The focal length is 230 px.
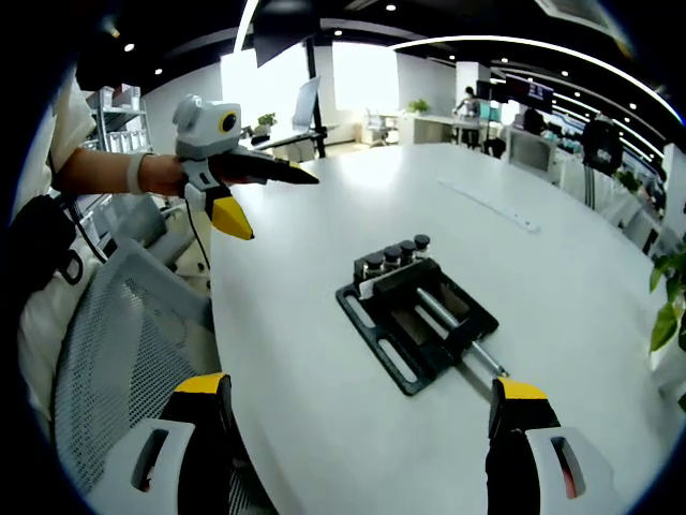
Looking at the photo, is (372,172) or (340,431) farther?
(372,172)

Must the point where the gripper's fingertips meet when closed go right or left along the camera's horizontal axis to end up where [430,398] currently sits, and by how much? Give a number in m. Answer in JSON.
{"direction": "right", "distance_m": 0.066}

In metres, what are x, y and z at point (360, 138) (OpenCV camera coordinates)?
(0.154, -2.999, 4.475)

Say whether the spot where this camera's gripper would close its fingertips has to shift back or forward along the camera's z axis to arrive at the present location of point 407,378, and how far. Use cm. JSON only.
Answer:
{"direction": "forward", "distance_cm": 6.9}

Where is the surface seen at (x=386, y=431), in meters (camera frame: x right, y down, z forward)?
(0.028, 0.135, 0.159)

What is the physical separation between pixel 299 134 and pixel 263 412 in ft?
3.038

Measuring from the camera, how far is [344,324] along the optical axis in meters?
0.247

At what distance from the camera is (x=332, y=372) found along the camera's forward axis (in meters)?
0.205

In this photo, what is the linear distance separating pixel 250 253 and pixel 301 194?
9.41 inches

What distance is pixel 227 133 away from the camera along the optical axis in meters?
0.195

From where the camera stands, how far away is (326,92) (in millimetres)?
3531

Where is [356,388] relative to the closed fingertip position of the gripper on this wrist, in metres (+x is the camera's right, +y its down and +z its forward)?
(-0.002, 0.045, 0.066)

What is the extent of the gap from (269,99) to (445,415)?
4.698 meters

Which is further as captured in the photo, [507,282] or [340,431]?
[507,282]

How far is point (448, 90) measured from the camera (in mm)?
3971

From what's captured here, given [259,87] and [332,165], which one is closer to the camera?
[332,165]

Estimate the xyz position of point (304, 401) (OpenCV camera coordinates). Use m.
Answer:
(-0.045, 0.119, 0.183)

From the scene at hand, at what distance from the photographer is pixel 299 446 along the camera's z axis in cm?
15.0

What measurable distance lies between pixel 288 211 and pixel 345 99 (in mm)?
4786

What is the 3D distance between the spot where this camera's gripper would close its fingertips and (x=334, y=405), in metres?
0.082

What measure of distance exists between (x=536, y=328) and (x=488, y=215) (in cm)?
29.1

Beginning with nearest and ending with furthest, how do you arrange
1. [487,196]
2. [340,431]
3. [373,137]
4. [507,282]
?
1. [340,431]
2. [507,282]
3. [487,196]
4. [373,137]

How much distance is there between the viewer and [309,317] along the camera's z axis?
25.8 centimetres

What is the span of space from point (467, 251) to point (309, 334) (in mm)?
269

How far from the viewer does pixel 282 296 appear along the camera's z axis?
0.928ft

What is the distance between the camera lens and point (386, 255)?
243 millimetres

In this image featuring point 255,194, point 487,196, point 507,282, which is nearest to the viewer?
point 507,282
